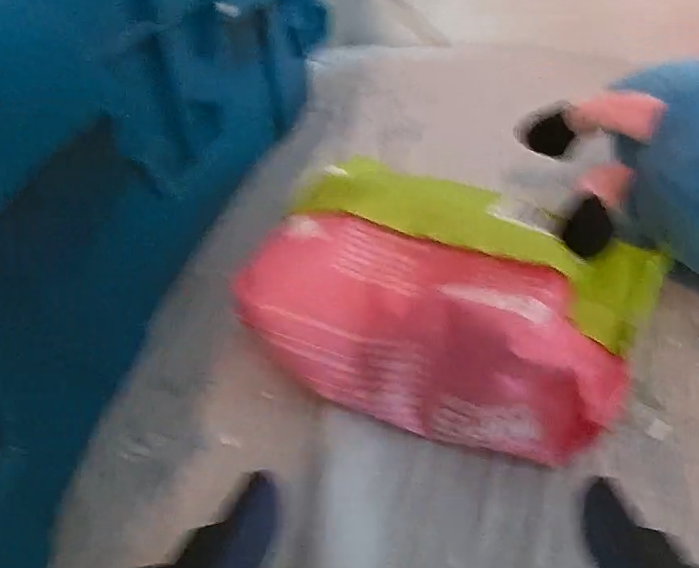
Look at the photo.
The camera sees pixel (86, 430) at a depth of 17 cm.
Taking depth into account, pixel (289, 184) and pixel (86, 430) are 18 cm apart.
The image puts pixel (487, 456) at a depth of 15 cm.
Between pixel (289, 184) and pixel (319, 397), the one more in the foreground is pixel (319, 397).
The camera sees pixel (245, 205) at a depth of 28 cm.
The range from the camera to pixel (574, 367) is 13 cm.
